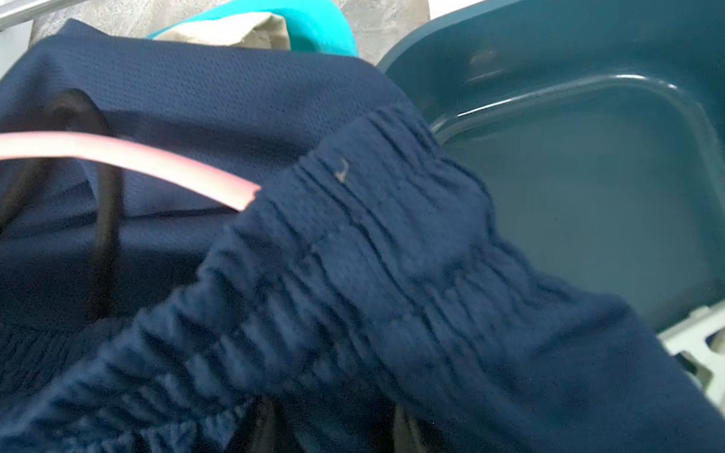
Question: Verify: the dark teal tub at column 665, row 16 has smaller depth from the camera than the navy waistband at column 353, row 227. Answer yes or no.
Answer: no

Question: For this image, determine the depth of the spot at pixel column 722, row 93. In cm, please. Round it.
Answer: ~17 centimetres

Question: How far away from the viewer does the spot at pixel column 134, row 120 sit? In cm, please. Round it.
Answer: ~13 centimetres

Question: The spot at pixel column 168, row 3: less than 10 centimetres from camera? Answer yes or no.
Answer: no

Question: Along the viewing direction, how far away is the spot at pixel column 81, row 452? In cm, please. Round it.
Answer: ~9 centimetres

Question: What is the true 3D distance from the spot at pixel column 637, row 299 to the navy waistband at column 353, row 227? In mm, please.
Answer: ~166 millimetres

